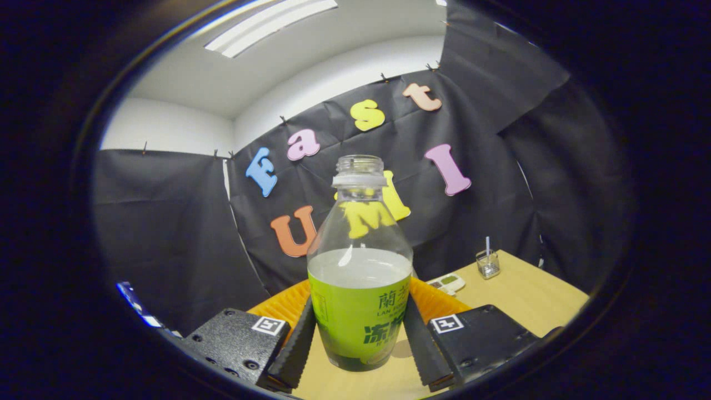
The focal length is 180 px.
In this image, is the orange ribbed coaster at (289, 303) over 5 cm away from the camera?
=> yes
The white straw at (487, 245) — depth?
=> The camera sees the white straw at (487, 245) at a depth of 56.6 cm.
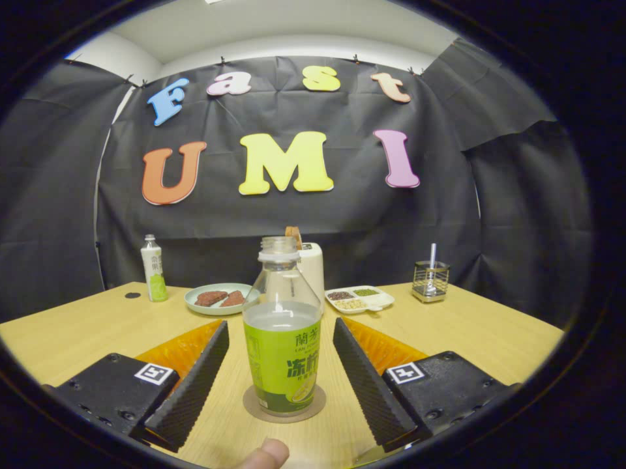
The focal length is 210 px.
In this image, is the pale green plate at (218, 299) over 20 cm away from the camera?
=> yes
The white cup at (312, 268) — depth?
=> The camera sees the white cup at (312, 268) at a depth of 41.6 cm.
